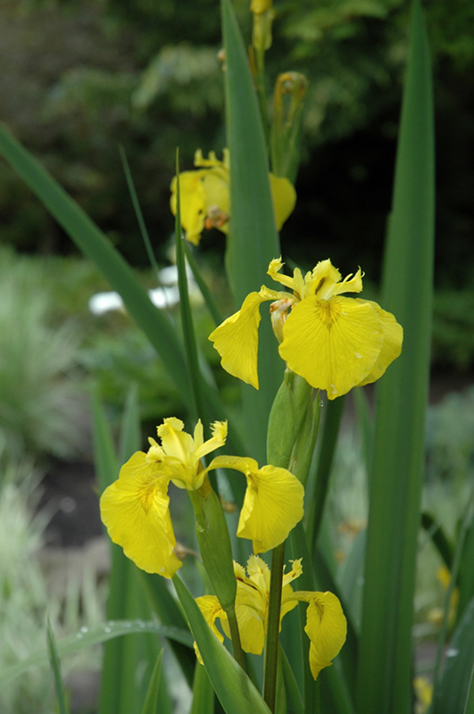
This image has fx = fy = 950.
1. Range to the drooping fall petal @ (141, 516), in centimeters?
about 36.9 cm
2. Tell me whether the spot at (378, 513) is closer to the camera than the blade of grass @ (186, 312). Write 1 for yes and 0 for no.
0
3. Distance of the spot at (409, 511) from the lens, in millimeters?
about 539 mm
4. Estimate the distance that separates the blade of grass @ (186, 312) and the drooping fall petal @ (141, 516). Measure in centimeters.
about 10.6 cm
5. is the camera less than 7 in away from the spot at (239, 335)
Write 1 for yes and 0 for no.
0
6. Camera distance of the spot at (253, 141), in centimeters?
about 50.7 cm
